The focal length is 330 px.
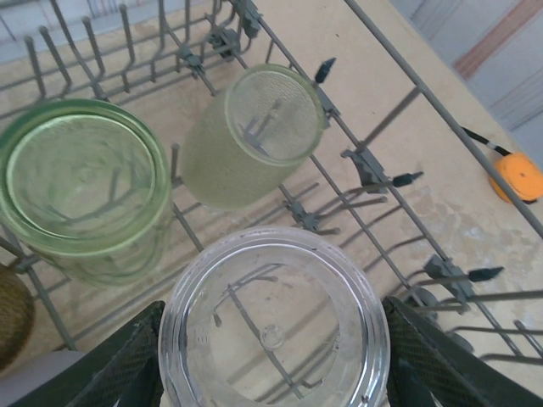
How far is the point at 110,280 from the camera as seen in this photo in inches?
7.18

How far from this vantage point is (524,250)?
1.225ft

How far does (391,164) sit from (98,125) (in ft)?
1.058

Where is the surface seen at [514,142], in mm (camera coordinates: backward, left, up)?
(-433, -326, 79)

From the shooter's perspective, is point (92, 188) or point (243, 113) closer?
point (92, 188)

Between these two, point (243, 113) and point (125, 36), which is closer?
point (243, 113)

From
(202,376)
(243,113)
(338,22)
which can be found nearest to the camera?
(202,376)

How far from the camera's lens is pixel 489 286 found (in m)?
0.348

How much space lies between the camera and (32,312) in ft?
0.673

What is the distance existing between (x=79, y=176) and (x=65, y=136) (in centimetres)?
1.7

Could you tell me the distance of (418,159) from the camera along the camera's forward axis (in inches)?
15.24

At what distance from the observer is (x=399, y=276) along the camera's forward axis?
1.039 feet

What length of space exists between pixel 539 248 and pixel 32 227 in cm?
47.9

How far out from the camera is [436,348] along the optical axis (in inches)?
2.52

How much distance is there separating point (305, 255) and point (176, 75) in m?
0.316

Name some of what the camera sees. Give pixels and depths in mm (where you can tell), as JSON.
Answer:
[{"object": "green cup", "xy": [81, 181], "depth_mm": 122}, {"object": "clear cup", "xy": [273, 326]}, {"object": "yellowish cup", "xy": [255, 136], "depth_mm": 170}]

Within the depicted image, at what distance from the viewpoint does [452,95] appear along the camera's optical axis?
43.7 cm

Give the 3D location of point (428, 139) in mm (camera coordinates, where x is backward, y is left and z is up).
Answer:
(-401, -195, 75)
